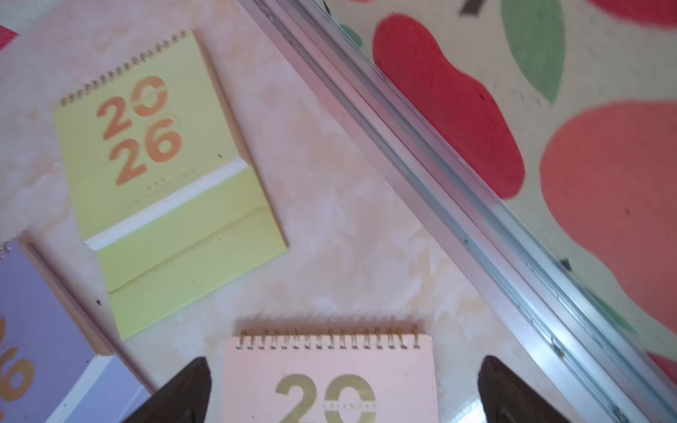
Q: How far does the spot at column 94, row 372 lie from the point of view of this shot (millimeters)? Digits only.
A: 221
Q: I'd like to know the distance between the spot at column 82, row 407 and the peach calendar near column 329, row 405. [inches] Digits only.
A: 8.0
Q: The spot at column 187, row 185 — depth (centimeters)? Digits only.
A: 23.4
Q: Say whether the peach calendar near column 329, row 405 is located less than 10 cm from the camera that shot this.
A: No.
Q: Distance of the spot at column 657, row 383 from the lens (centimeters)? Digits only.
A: 19.3
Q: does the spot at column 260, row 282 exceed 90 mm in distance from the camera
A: Yes.
